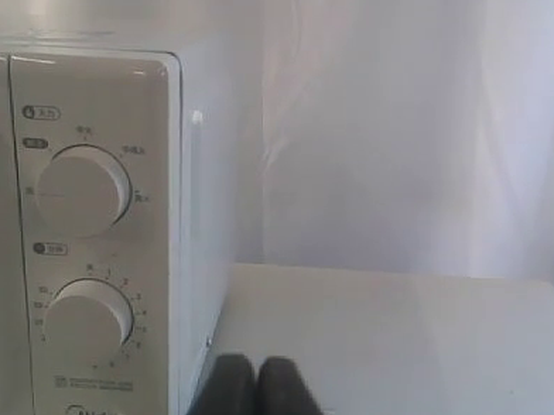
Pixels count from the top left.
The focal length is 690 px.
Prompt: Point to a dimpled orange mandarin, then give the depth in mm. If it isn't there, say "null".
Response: null

Prompt: In this image, is the spot at (x=232, y=4) over 1100 millimetres away from the camera? Reply YES or NO.
Response: NO

Prompt: Point to a microwave. If it isn't there, say "null".
Response: (x=2, y=240)

Prompt: Assess if the spot at (x=156, y=325) is at a larger distance from the camera than the spot at (x=409, y=133). Reply YES or NO.
Response: NO

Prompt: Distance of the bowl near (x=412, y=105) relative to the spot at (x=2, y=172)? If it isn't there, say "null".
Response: null

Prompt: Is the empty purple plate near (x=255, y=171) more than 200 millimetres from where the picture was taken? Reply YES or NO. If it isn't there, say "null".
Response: null

